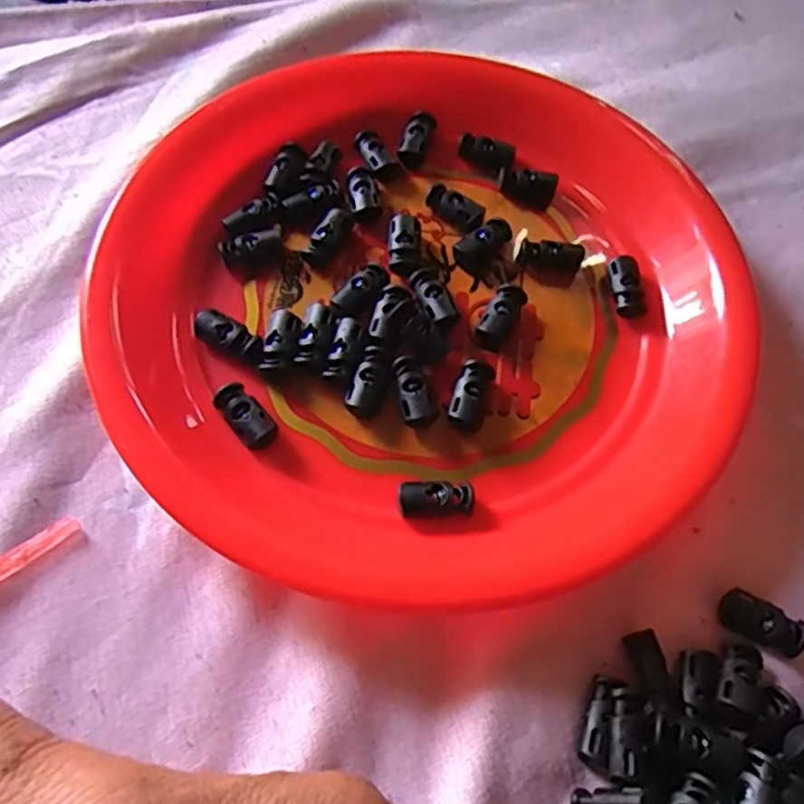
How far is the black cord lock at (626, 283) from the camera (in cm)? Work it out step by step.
Endpoints: (620, 255), (634, 319)
True span: about 2.9 cm
Span in pixels = sqrt((634 - 620)^2 + (319 - 255)^2) = 66 px
Focal length: about 670 px
Distance from the camera = focal length * true span / span in pixels = 670 * 2.9 / 66 = 29.4 cm
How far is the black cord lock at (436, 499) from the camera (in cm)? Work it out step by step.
Endpoints: (398, 499), (474, 499)
True span: about 2.8 cm
Span in pixels = 474 - 398 = 76 px
Distance from the camera = focal length * true span / span in pixels = 670 * 2.8 / 76 = 24.7 cm
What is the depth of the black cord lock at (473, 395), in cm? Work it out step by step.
Endpoints: (482, 360), (461, 430)
True span: about 2.9 cm
Span in pixels = sqrt((482 - 461)^2 + (430 - 360)^2) = 73 px
Distance from the camera = focal length * true span / span in pixels = 670 * 2.9 / 73 = 26.6 cm
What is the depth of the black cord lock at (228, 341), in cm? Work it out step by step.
Endpoints: (194, 318), (262, 356)
True span: about 3.2 cm
Span in pixels = sqrt((262 - 194)^2 + (356 - 318)^2) = 78 px
Distance from the camera = focal length * true span / span in pixels = 670 * 3.2 / 78 = 27.5 cm
